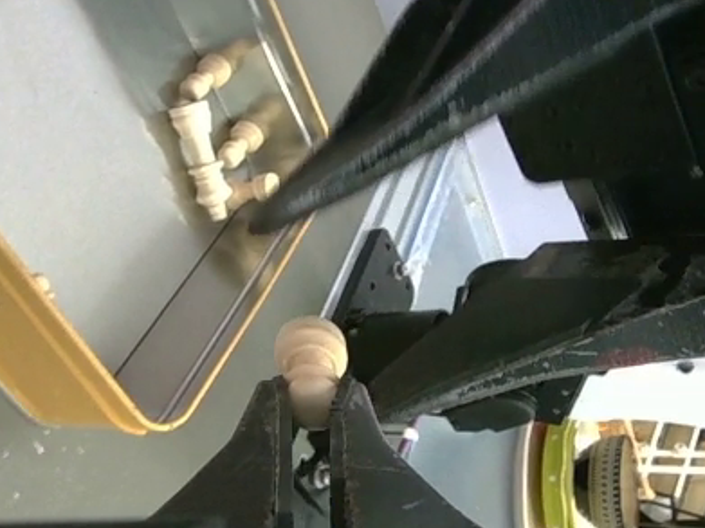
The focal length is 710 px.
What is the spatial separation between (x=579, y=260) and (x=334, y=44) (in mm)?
351

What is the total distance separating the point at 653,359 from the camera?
0.499ft

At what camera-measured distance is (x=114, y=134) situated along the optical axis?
29.6 centimetres

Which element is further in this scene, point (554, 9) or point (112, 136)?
point (112, 136)

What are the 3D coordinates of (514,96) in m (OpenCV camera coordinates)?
(0.030, -0.031, 0.136)

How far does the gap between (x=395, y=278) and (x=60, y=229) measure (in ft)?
0.957

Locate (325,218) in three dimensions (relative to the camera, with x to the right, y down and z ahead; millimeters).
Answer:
(-18, -28, 454)

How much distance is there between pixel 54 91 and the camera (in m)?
0.270

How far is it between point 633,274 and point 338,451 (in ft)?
0.281

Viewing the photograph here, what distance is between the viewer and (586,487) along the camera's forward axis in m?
0.768

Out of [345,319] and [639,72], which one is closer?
[639,72]

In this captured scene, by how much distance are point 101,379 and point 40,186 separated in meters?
0.090

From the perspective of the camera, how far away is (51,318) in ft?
0.650

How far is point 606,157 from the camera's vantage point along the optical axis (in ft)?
0.571

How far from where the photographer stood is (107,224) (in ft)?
0.944

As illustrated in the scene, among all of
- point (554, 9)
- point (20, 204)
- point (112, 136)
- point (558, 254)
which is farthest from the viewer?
point (112, 136)

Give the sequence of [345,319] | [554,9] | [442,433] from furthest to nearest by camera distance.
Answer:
[442,433], [345,319], [554,9]

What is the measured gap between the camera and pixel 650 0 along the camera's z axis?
124 millimetres

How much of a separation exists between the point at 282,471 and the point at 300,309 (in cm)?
32.6

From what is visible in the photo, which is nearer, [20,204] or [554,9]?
[554,9]

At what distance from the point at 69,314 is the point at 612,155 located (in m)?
0.200

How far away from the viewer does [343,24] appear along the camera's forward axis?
19.60 inches

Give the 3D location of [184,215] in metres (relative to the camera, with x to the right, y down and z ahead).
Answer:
(-0.079, -0.023, 0.329)
